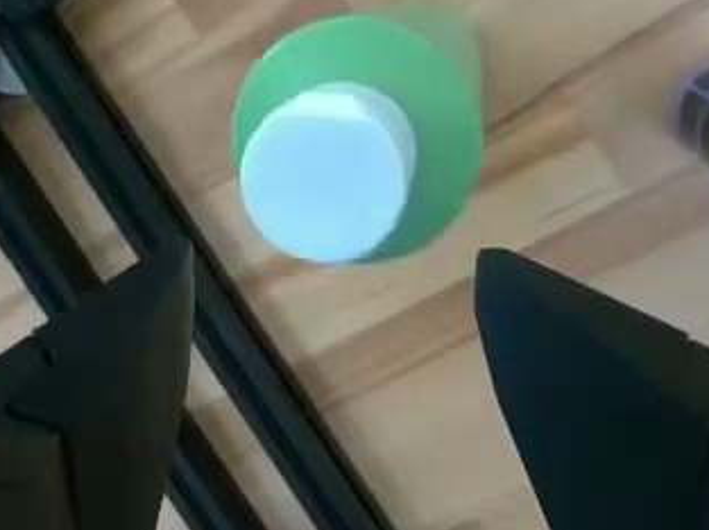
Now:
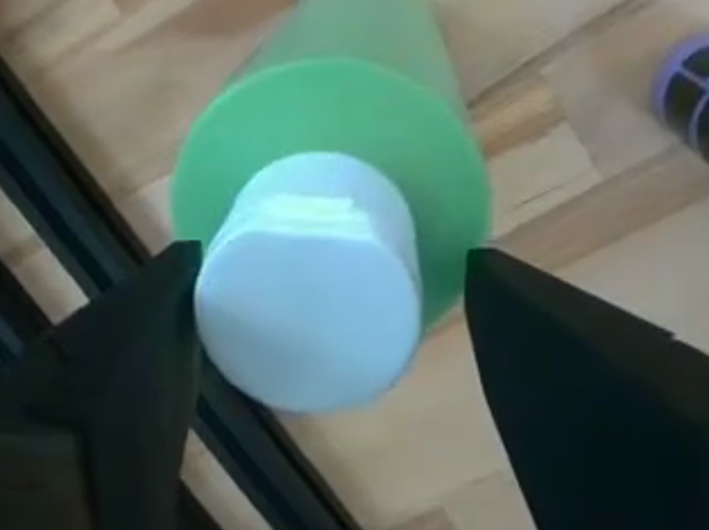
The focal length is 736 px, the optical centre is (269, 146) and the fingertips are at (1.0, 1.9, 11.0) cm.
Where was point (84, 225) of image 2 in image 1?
[158, 221]
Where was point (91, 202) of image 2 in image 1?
[166, 203]
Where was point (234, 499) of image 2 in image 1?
[282, 499]
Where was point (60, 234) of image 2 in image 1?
[136, 226]
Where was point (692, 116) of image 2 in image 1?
[696, 125]
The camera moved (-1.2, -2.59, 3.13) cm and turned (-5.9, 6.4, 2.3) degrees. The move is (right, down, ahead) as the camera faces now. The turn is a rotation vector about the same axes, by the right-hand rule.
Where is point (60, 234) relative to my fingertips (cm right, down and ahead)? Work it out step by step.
Match in image 1: (136, 226)
Lens distortion: small
Without the rotation = (136, 226) rotated by (5.9, -6.4, -2.3) degrees = (52, 158)
Disparity in y = 158 − 234 = -76 px
Pixels from centre = 158 − 146 = 12 px
Depth = (focal length × move down − pixels from centre × move ahead) / disparity = (736 × (-2.59) − 12 × 3.13) / (-76) = (-1906.24 − 37.56) / (-76) = -1943.8 / (-76) = 25.6 cm
Right of the camera = (x − centre x) × depth / focal length = (60 − 269) × 25.6 / 736 = -7.3 cm
Down from the camera = (y − centre y) × depth / focal length = (234 − 146) × 25.6 / 736 = 3.1 cm
From the fingertips = (right, down, depth) − fingertips = (-7.3, 3.1, 25.6) − (1.0, 1.9, 11.0) = (-8.3, 1.2, 14.6) cm
Is that point where the fingertips would close? no
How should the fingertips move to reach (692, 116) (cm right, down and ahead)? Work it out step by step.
Match in image 1: (696, 125)
Lens distortion: small
Without the rotation = (696, 125) rotated by (5.9, -6.4, -2.3) degrees = (593, 37)
Disparity in x = 593 − 692 = -99 px
Pixels from centre = 593 − 269 = 324 px
Depth = (focal length × move right − pixels from centre × move ahead) / disparity = (736 × (-1.2) − 324 × 3.13) / (-99) = (-883.2 − 1014.12) / (-99) = -1897.32 / (-99) = 19.2 cm
Right of the camera = (x − centre x) × depth / focal length = (692 − 269) × 19.2 / 736 = 11.0 cm
Down from the camera = (y − centre y) × depth / focal length = (116 − 146) × 19.2 / 736 = -0.8 cm
From the fingertips = (right, down, depth) − fingertips = (11.0, -0.8, 19.2) − (1.0, 1.9, 11.0) = (10.0, -2.7, 8.2) cm
Is that point where the fingertips would close? no
